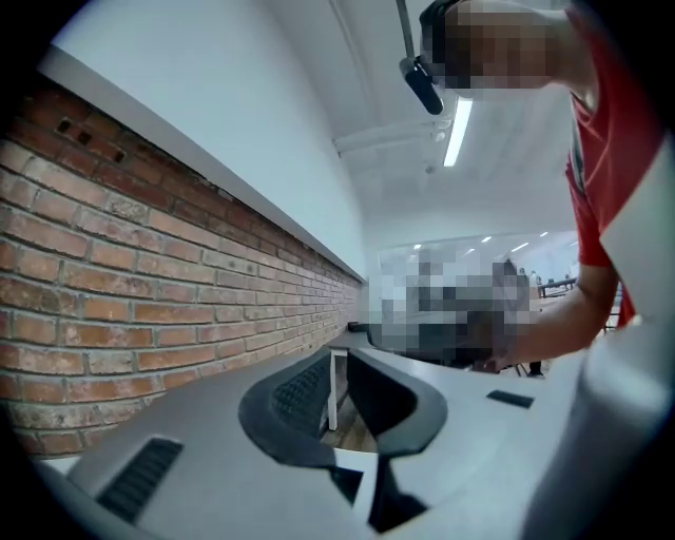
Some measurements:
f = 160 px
The depth of the spot at pixel 251,283 is 0.6 m.
In the real scene, the spot at pixel 334,243 and the spot at pixel 476,213 are separated by 3.4 m, point to point.
The distance from the camera to the spot at pixel 350,299 minus the distance to the spot at pixel 335,308 comes out to 0.6 m.
The range offset of the spot at pixel 476,213 beyond the spot at pixel 343,251 is 1.2 m.
Seen from the camera, the spot at pixel 334,243 lies at a depth of 1.2 m.
The spot at pixel 256,321 has a depth from the camera of 0.6 m.
